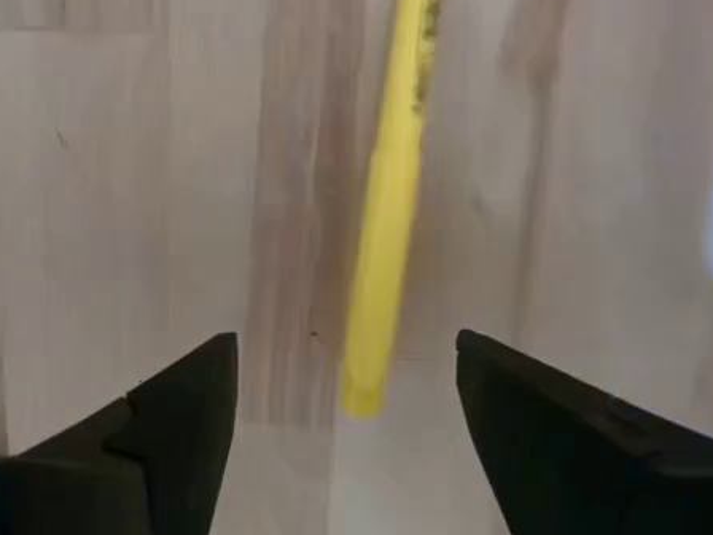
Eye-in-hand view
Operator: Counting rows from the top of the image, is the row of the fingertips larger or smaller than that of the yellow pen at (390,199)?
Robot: Larger.
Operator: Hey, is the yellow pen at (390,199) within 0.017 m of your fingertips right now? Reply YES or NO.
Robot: NO.
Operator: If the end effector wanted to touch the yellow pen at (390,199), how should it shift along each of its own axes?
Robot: Right: 0.011 m, up: 0.028 m, forward: 0.020 m.
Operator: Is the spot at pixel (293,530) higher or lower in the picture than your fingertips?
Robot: Lower.
